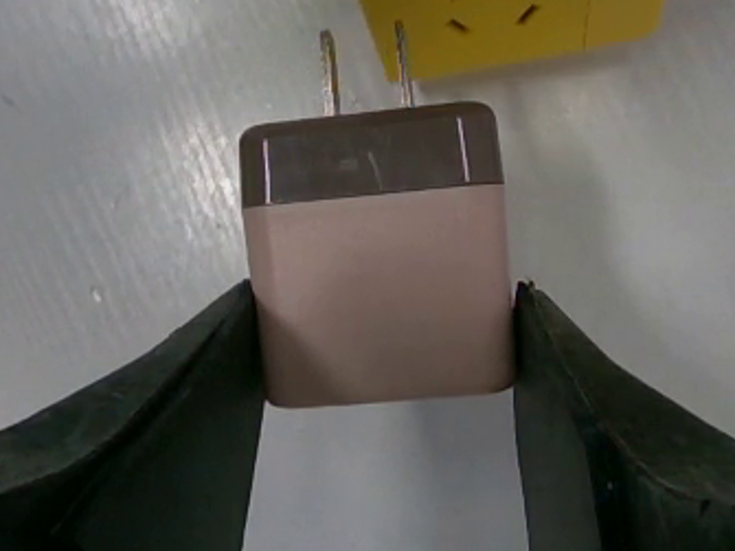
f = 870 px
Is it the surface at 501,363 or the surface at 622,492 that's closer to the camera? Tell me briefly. The surface at 622,492 is closer to the camera.
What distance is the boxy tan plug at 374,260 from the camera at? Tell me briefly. Its depth is about 0.131 m.
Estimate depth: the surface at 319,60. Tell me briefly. Depth: 0.206 m.
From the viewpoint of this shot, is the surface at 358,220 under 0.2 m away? yes
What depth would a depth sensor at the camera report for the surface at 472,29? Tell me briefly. Around 0.161 m.
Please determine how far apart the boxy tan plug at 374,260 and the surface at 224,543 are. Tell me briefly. Somewhere around 0.045 m.
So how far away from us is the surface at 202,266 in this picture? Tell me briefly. Roughly 0.214 m from the viewpoint.
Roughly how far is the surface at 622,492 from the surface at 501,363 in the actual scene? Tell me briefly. About 0.064 m apart.
